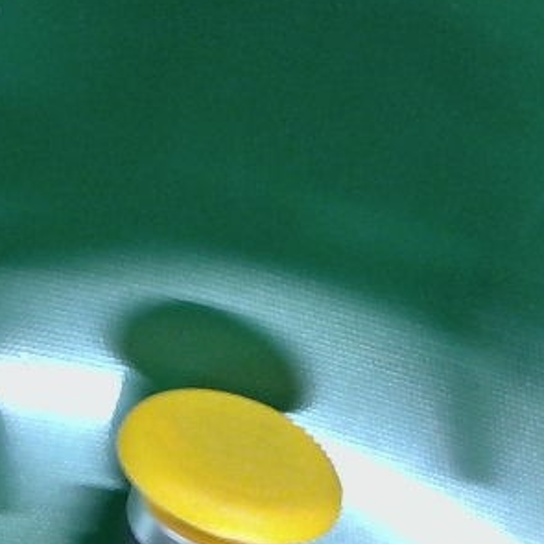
**Question:** Would a 6 centimeters slot accommodate the yellow-capped button widthwise?
[A] No
[B] Yes
**Answer:** [B]

